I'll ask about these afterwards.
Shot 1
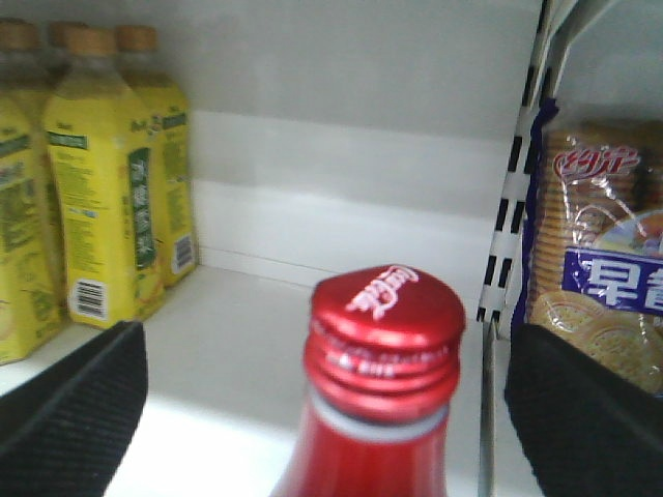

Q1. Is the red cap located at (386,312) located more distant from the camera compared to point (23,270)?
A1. no

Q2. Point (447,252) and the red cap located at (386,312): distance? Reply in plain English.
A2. Somewhere around 34.9 cm.

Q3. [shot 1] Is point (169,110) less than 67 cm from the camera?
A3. yes

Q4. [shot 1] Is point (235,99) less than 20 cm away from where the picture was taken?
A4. no

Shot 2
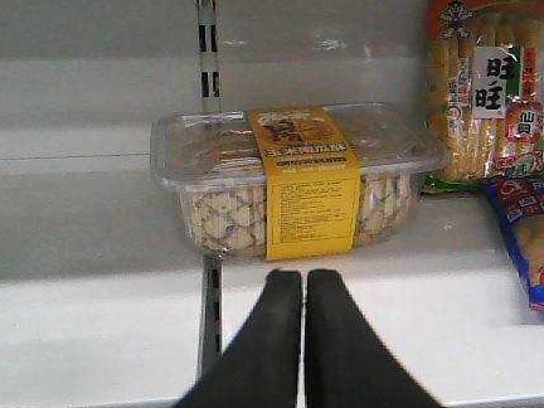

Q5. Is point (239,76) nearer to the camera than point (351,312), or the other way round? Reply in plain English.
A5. Pretty sure it's point (351,312).

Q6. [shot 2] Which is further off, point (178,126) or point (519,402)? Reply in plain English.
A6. The more distant is point (178,126).

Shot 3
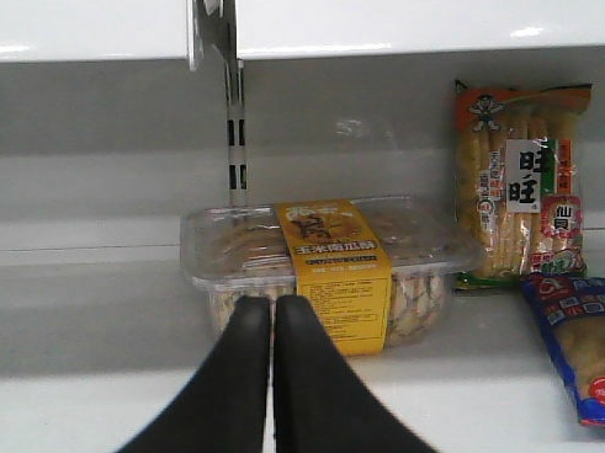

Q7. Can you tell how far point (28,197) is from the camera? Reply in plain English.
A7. Around 64.2 cm.

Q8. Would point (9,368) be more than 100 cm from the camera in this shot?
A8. no

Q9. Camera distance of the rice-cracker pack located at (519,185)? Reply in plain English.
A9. Approximately 58.5 cm.

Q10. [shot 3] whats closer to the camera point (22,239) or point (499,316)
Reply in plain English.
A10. Point (499,316) is nearer.

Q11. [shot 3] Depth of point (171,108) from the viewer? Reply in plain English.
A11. Looks like 60.7 cm.

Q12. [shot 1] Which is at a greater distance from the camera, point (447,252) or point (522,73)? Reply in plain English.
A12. Point (447,252) is deeper.

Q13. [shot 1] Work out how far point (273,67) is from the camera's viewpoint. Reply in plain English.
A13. It's about 40.8 cm away.

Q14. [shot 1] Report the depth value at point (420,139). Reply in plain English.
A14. 39.6 cm from the camera.

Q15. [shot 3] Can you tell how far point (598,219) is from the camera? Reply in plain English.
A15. Around 68.7 cm.

